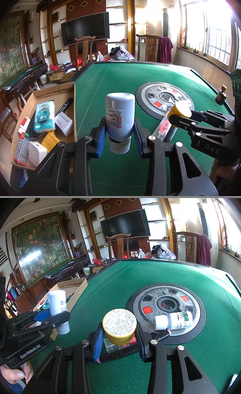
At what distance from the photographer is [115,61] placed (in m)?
0.64

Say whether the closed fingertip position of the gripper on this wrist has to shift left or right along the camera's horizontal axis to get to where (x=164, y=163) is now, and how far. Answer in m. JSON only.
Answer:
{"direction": "right", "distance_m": 0.032}

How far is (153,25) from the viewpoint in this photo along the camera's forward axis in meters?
1.47

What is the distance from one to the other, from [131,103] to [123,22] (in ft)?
7.41

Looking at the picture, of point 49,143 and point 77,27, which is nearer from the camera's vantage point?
point 49,143

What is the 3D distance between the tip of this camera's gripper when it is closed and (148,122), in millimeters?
123

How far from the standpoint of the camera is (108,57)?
187.4cm

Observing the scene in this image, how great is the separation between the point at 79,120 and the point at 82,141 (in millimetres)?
181

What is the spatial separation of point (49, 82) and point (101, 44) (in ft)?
6.17

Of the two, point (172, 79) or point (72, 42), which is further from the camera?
point (72, 42)

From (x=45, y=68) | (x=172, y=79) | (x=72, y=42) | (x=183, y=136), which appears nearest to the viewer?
(x=183, y=136)

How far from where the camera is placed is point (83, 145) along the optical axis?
66 mm

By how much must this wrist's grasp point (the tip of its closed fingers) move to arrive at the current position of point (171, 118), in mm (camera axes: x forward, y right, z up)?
(6, 88, 2)

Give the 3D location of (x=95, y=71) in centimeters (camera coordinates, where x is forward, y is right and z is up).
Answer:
(51.3, -13.8, 15.6)

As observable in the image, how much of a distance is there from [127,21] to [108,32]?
518 mm

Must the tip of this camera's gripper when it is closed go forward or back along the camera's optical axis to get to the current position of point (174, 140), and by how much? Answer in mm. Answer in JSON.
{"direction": "forward", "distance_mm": 43}

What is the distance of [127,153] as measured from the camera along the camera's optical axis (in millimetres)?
163

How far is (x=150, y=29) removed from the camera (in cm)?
153.8

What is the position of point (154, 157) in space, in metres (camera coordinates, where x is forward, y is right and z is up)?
(0.054, 0.025, -0.043)

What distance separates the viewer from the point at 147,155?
65mm

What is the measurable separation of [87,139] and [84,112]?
0.20m

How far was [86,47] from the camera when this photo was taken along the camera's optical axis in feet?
3.03

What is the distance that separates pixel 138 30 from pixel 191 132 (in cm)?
222.9

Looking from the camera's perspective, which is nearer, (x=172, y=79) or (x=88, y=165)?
(x=88, y=165)

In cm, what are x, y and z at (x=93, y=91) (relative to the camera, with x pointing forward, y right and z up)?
(34.3, -9.7, 2.5)

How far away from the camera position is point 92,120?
9.21 inches

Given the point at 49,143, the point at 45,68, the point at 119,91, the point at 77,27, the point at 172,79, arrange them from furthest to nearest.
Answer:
the point at 77,27 → the point at 45,68 → the point at 172,79 → the point at 119,91 → the point at 49,143
